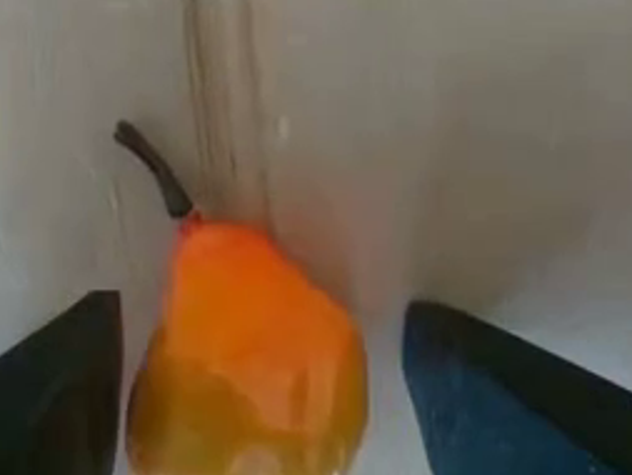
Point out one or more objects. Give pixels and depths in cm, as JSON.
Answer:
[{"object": "small orange pear-shaped fruit", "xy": [246, 376], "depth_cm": 9.7}]

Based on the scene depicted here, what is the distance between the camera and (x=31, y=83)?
0.341ft

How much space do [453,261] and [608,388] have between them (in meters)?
0.03

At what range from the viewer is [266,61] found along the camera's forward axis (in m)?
0.10

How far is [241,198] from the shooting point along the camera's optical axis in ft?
0.35

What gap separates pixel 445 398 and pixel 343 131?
0.03 m

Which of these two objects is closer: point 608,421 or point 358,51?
point 608,421

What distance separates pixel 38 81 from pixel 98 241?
0.078 feet

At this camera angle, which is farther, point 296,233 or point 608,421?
point 296,233

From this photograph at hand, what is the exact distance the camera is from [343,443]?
0.10 meters

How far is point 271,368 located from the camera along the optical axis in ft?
0.32

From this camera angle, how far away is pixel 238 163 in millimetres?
106

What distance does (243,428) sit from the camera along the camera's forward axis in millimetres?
96

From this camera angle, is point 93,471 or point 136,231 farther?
point 136,231

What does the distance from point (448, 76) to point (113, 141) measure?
0.04m

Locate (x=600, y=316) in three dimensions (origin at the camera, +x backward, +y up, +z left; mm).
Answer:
(-110, -10, -35)

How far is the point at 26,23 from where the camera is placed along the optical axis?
0.10 metres

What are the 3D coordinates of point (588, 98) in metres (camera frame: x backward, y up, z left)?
(-0.099, 0.016, -0.031)
